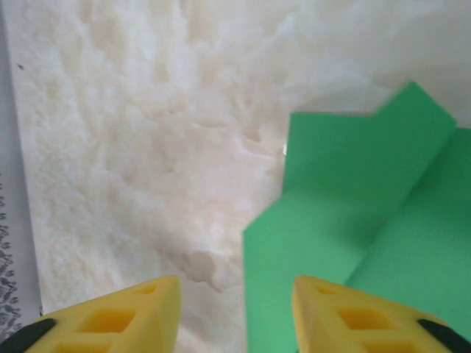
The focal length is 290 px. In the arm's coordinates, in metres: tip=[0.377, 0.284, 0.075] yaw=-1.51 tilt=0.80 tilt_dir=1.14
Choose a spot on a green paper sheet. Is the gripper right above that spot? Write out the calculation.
Green paper sheet: pixel (319, 229)
Spot straight below the gripper: (323, 243)
Error right in the picture ~ -0.003 m
Error up in the picture ~ 0.006 m
Picture right, in the arm's axes = (cos(yaw), sin(yaw)) = (cos(-1.51), sin(-1.51)) = (0.061, -0.998)
Picture up, in the arm's axes = (-sin(yaw), cos(yaw)) = (0.998, 0.061)
Move = error right * picture right + error up * picture up = -0.003 * (0.061, -0.998) + 0.006 * (0.998, 0.061) = (0.006, 0.003) m
Target = tip + move = (0.377, 0.284) + (0.006, 0.003) = (0.383, 0.287) m
Distance to move = sqrt(0.006**2 + 0.003**2) = 0.007 m
Lined up (within 0.02 m)? 0.007 < 0.02, so yes
